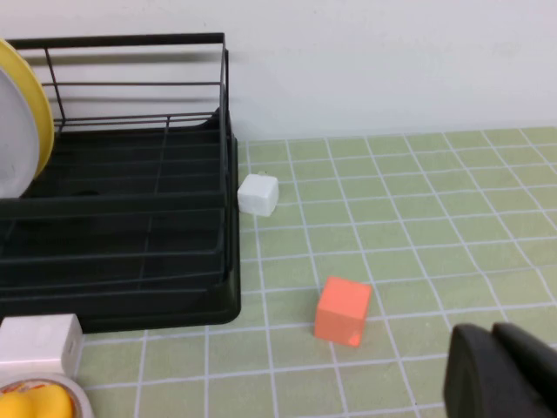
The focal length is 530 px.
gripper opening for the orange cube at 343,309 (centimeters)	3.8
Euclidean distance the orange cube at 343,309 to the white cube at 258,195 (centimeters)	17.9
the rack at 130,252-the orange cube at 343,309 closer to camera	orange cube
